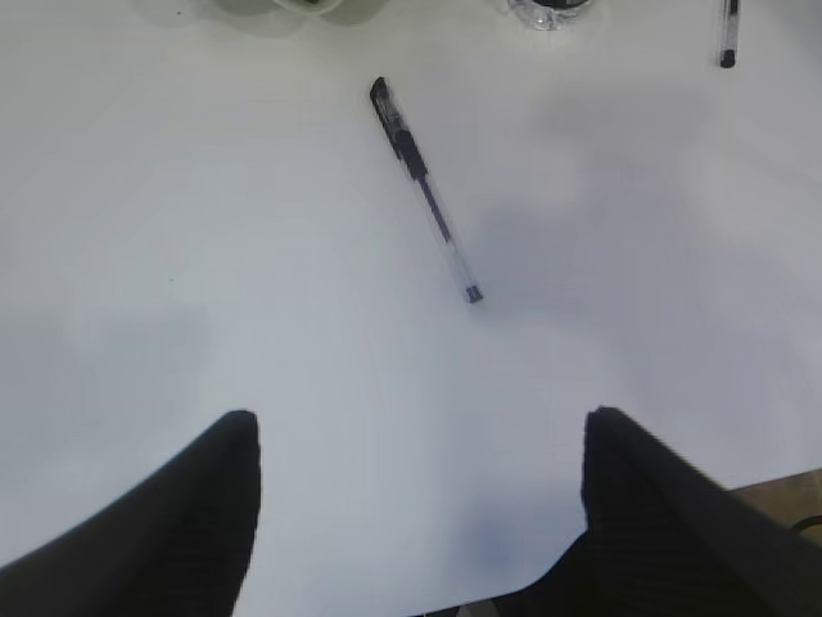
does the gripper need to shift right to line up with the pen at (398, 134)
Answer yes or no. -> No
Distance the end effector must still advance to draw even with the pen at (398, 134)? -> That'd be 29.0 centimeters.
